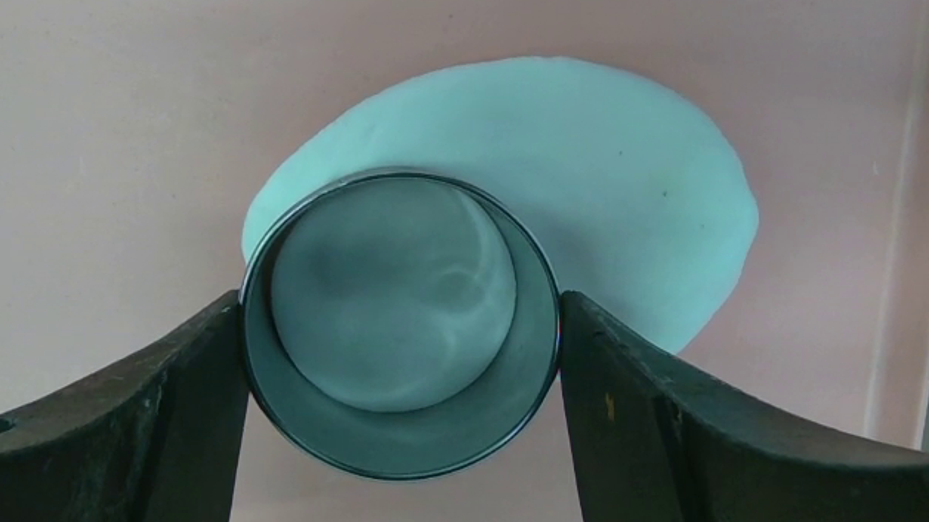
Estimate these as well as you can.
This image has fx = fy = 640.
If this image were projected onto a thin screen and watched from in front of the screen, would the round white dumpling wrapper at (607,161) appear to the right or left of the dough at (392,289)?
Right

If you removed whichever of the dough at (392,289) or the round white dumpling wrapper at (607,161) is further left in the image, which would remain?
The round white dumpling wrapper

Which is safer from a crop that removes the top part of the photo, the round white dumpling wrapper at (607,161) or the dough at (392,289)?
The dough

